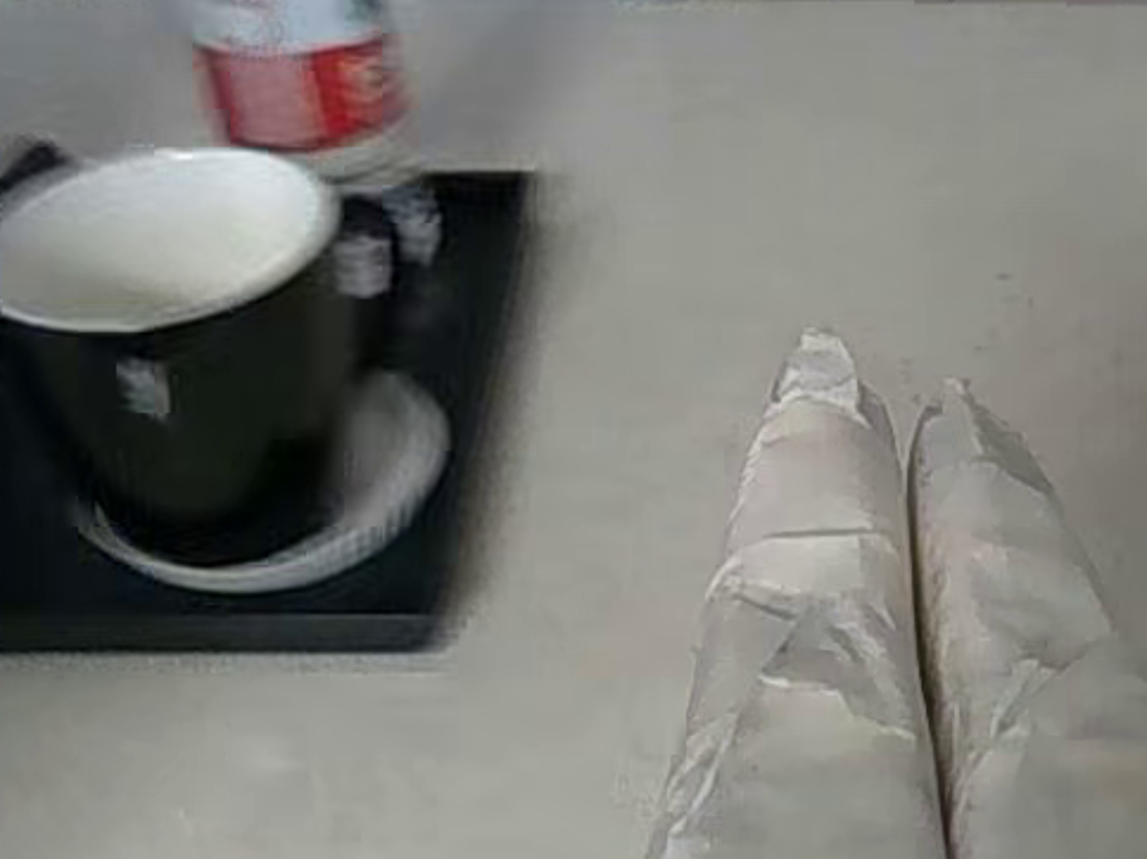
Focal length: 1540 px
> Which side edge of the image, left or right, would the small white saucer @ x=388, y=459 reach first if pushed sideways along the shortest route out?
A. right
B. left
B.
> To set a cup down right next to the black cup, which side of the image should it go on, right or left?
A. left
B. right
A.
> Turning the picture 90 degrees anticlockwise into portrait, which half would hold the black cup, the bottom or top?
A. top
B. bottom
B.
